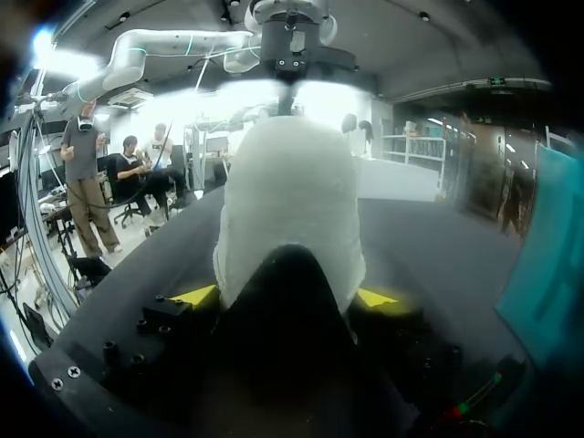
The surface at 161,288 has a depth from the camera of 13.7 centimetres.
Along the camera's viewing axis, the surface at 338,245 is 8.2 centimetres out.
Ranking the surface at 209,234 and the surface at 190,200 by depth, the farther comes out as the surface at 190,200.
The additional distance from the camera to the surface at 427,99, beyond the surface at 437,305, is 257.4 centimetres.
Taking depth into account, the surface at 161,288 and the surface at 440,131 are 381.4 centimetres apart.
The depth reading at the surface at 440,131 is 223.1 centimetres.
